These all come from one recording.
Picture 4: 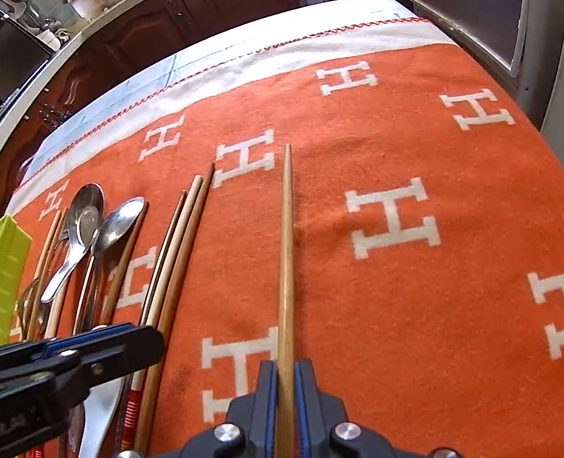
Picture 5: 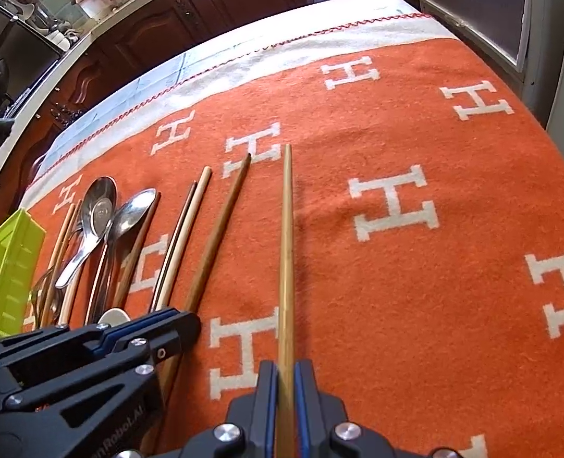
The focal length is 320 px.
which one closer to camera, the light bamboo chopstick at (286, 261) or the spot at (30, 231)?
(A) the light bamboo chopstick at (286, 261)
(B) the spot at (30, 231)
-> A
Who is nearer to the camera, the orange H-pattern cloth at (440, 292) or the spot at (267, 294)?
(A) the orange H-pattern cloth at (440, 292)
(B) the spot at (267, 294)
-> A
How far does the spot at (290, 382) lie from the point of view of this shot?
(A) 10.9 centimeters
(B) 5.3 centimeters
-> A
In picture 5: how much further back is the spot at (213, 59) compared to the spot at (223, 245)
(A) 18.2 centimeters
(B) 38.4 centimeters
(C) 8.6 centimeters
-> A
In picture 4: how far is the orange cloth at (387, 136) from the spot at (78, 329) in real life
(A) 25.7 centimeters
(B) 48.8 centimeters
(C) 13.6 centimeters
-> A
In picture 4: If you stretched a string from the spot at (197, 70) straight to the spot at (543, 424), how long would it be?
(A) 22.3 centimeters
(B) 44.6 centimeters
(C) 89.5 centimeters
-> B
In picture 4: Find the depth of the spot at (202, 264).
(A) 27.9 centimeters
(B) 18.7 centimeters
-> B
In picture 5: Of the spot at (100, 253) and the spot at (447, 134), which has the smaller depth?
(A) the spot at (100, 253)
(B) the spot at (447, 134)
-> B
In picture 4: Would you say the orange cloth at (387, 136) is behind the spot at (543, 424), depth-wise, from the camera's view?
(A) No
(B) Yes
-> B
